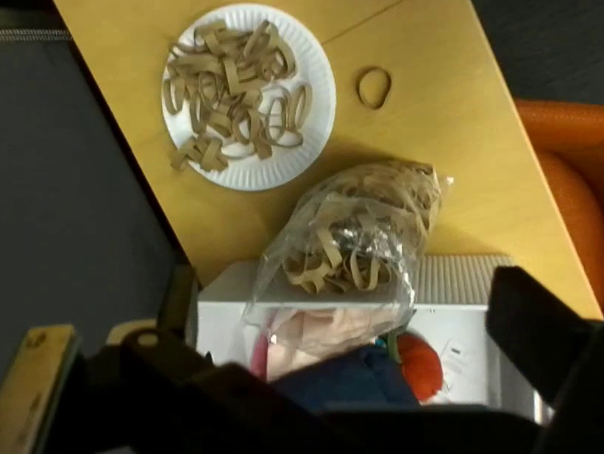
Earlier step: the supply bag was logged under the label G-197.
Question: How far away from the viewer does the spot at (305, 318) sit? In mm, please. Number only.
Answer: 613

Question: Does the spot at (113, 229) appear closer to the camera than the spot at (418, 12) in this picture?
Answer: no

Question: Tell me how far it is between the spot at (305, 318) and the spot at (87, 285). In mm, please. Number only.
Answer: 264

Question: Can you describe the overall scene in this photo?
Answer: A light wooden table holds a white plate piled with tan bands, a single loose band and a clear plastic bag with more bands inside. Below the bag is a pale container with cloth and a red-orange item in it. Dark gripper parts show along the bottom, and an orange seat is at the right.

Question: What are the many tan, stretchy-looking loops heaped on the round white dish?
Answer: Rubber bands

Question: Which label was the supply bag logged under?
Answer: The supply bag was logged under the label G-197.

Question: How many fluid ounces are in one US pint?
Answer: 16 fluid ounces

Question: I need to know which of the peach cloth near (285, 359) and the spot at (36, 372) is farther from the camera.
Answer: peach cloth near (285, 359)

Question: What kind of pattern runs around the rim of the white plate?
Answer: Fluted ridges

